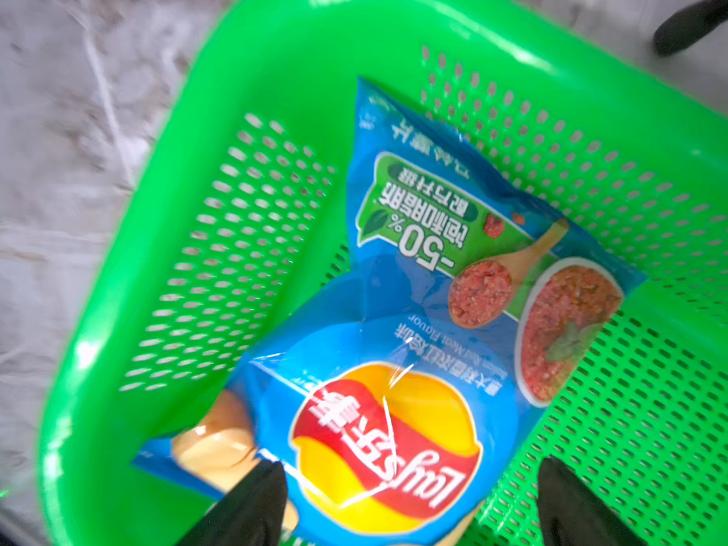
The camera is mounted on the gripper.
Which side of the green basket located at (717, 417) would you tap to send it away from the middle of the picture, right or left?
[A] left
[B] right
A

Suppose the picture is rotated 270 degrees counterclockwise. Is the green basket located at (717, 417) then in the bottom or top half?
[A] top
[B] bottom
B

